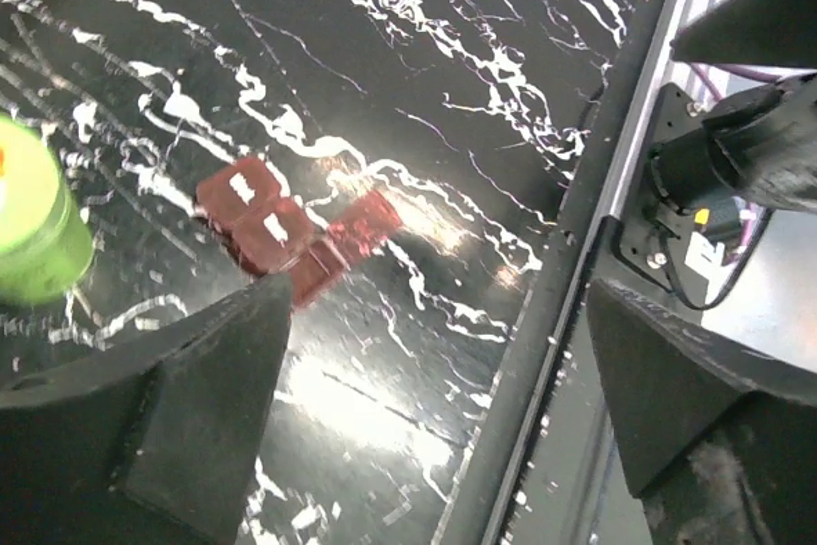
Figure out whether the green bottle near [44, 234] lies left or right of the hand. left
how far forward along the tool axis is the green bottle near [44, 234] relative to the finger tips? approximately 3.2 centimeters
